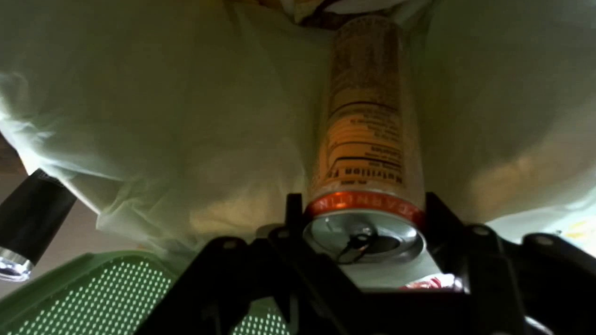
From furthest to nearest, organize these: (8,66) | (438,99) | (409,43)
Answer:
1. (409,43)
2. (438,99)
3. (8,66)

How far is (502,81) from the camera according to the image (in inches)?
7.01

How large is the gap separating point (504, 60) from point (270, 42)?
154mm

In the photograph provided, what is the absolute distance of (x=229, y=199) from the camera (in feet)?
0.598

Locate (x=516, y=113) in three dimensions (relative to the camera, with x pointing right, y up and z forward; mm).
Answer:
(105, 26, 165)

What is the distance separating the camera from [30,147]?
0.517 ft

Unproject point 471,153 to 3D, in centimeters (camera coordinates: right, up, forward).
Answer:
(9.2, 0.8, 18.3)

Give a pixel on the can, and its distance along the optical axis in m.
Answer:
[367,130], 0.152 m

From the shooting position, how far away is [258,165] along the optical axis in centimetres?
18.8

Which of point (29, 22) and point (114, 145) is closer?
point (29, 22)

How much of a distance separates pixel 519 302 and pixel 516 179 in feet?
0.292

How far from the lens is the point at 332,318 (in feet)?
0.248

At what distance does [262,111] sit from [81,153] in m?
0.100

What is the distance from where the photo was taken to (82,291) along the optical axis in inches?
6.88

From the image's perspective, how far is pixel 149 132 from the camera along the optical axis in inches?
7.47

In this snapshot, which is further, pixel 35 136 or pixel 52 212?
pixel 52 212

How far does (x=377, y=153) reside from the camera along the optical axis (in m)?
0.144

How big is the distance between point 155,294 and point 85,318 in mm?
32
